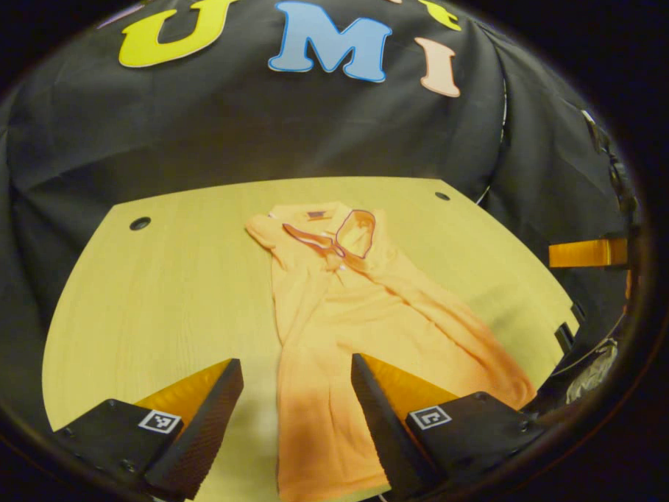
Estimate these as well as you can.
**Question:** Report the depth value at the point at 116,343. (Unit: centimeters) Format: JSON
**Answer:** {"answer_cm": 18.4}

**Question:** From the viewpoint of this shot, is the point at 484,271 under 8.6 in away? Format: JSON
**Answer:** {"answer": false}

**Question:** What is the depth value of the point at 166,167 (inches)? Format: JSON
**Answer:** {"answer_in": 19.2}

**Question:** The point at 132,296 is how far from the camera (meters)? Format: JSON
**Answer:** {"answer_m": 0.251}

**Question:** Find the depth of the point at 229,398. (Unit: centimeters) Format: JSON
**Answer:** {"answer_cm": 9.4}

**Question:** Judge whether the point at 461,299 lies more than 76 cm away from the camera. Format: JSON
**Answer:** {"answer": false}

